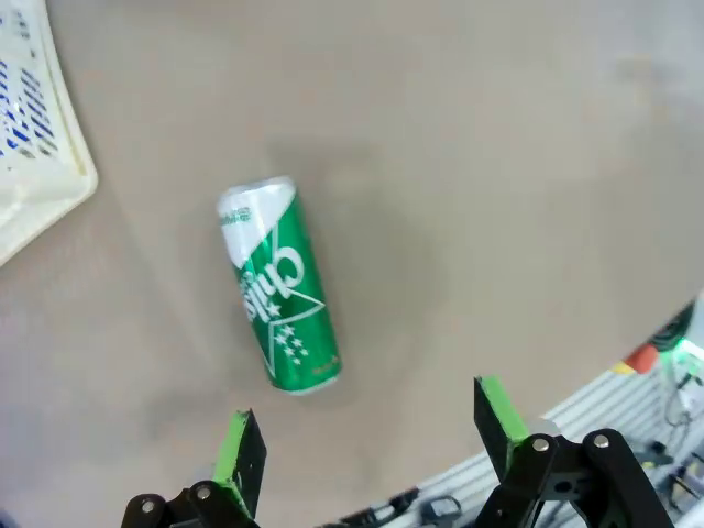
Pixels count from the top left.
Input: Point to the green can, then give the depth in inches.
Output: (277, 285), 8.9 in
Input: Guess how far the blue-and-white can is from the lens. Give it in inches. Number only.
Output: not found
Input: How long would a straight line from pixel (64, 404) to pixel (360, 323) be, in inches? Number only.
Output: 10.1
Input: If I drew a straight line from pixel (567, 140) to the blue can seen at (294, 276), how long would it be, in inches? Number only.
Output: can't see any blue can
